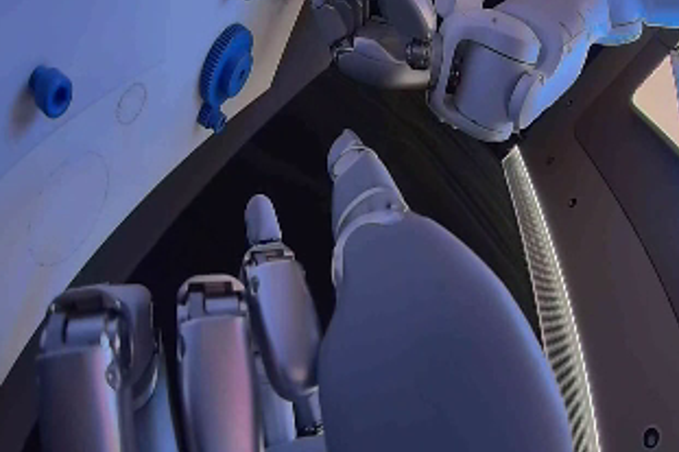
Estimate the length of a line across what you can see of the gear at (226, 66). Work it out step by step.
True span ≈ 7.5 cm
Opposite edges: (198, 124), (245, 30)
Span in pixels = √((245 - 198)² + (124 - 30)²) = 105 px
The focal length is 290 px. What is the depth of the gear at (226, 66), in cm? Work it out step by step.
Depth = focal length × true span / span in pixels = 290 × 7.5 / 105 = 20.7 cm
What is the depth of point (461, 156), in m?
1.909
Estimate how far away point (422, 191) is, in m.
1.375
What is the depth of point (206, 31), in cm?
16.6
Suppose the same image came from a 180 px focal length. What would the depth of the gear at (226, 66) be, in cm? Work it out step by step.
Depth = focal length × true span / span in pixels = 180 × 7.5 / 105 = 12.9 cm
